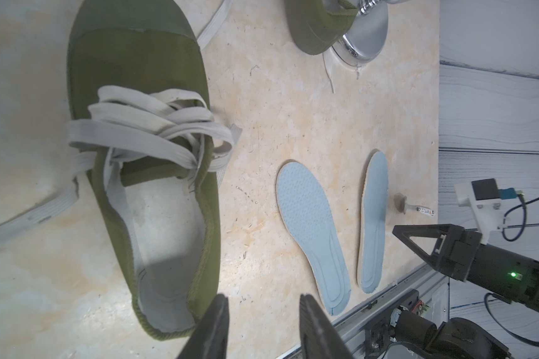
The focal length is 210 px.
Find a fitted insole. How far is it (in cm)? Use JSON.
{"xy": [304, 207], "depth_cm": 29.7}
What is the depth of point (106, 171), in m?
0.124
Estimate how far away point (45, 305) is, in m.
0.160
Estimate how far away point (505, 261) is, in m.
0.264
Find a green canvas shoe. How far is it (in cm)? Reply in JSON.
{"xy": [320, 14], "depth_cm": 23.9}
